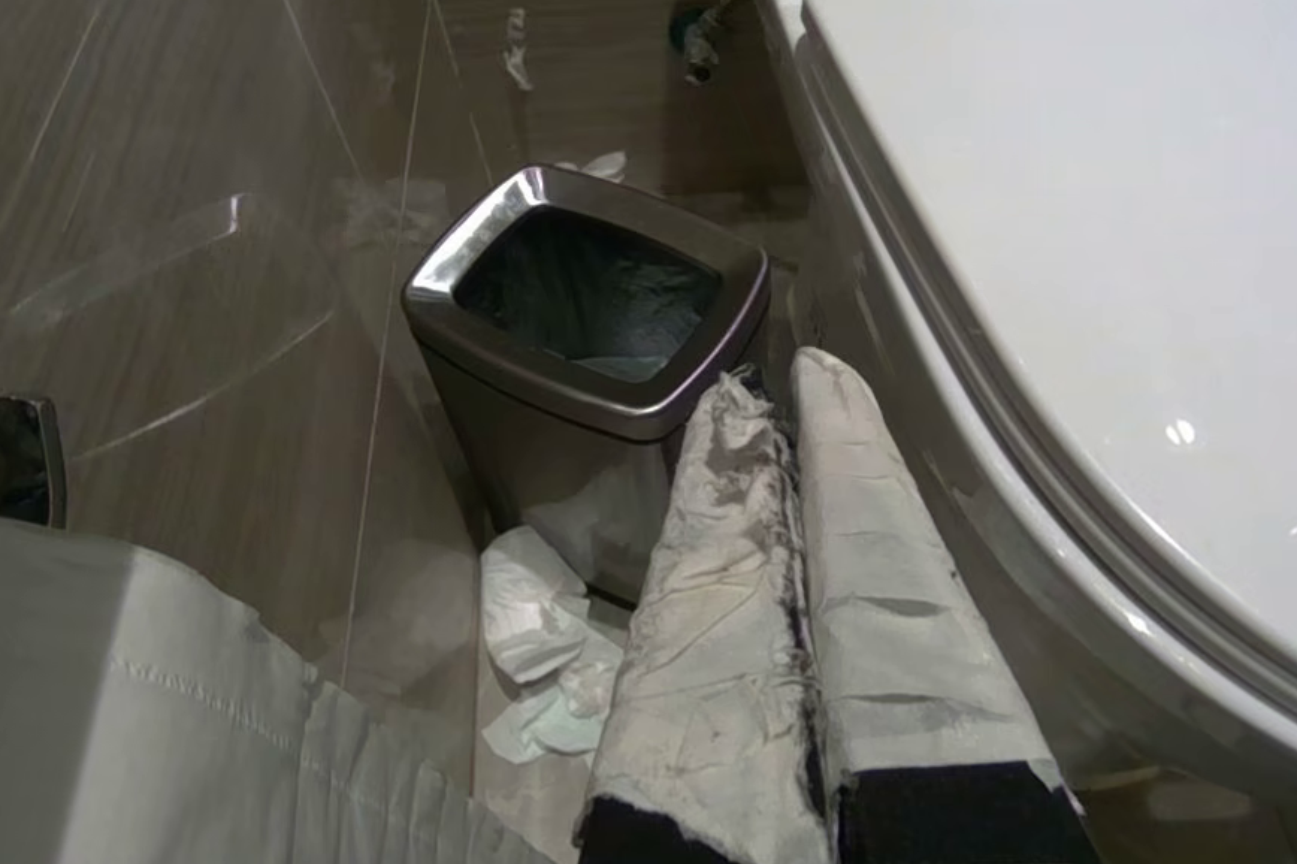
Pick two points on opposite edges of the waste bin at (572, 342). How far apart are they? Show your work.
True size ≈ 27.6 cm
Endpoints: (488, 504), (649, 197)
Size in the image = √((649 - 488)² + (504 - 197)²) = 347 px
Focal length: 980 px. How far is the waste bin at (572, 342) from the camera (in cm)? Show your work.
Depth = focal length · true size / size in the image = 980 · 27.6 / 347 = 77.9 cm
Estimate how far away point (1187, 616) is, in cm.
35.5
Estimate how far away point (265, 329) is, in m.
0.47
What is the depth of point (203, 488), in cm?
39.7
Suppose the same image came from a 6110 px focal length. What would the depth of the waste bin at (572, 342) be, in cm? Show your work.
Depth = focal length · true size / size in the image = 6110 · 27.6 / 347 = 486.0 cm
